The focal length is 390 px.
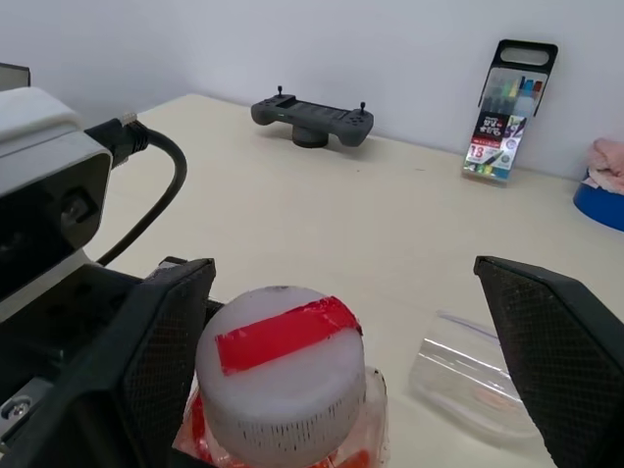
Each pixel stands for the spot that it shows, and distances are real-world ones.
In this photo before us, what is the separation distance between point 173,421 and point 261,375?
2.1 centimetres

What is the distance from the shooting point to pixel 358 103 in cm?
71.2

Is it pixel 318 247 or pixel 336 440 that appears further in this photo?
pixel 318 247

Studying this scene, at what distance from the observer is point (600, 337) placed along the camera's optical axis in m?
0.06

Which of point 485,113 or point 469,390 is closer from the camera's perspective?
point 469,390

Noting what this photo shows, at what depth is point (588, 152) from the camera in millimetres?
584

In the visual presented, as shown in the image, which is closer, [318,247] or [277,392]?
[277,392]

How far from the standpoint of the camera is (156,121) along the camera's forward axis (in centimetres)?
74.8

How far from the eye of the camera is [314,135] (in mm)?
655

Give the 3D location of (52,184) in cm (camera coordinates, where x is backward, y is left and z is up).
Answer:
(-9.2, 6.3, 1.2)

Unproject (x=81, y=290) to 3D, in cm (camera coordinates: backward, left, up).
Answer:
(-12.7, 7.7, -1.9)

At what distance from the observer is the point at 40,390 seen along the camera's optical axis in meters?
0.11

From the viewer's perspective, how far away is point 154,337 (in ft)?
0.21

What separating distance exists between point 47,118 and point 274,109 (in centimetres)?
60.2

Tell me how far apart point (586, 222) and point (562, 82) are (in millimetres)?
210

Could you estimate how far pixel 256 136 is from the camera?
0.70 meters

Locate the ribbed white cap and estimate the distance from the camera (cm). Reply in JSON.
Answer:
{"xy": [281, 376], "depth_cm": 8.5}

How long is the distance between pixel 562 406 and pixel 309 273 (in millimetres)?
337
